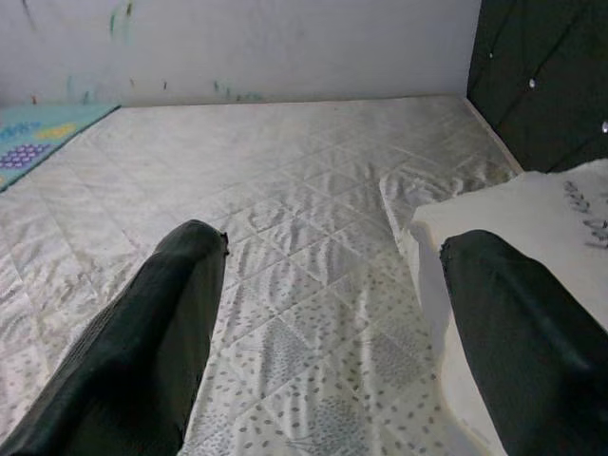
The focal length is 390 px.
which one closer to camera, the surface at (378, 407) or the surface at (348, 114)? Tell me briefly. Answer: Pretty sure it's the surface at (378, 407).
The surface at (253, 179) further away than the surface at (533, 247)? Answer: yes
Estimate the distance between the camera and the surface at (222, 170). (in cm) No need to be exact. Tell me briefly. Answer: It's roughly 97cm from the lens.
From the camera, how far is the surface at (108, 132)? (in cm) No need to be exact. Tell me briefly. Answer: Roughly 122cm from the viewpoint.
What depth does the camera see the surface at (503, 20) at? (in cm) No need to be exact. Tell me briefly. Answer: Maybe 95cm.
